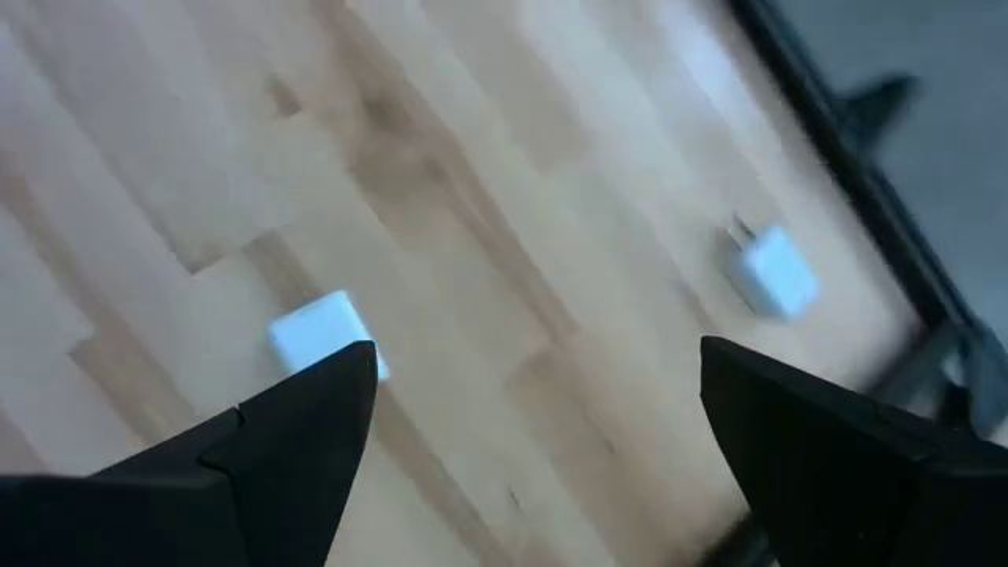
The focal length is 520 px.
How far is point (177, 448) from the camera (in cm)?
6.4
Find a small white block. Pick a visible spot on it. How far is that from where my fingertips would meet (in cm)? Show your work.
Where the fingertips would meet: at (550, 367), depth ≈ 10.9 cm
Small white block: at (317, 329), depth ≈ 22.2 cm
Forward = object depth - fingertip depth = 22.2 - 10.9 = 11.3 cm
Right of the fingertips ≈ -9.0 cm
Down from the fingertips ≈ 0.3 cm
Distance = √(forward² + right² + down²) = √(11.3² + (-9.0)² + 0.3²) = 14.4 cm
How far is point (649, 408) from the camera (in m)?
0.29
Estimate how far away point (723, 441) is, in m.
0.10
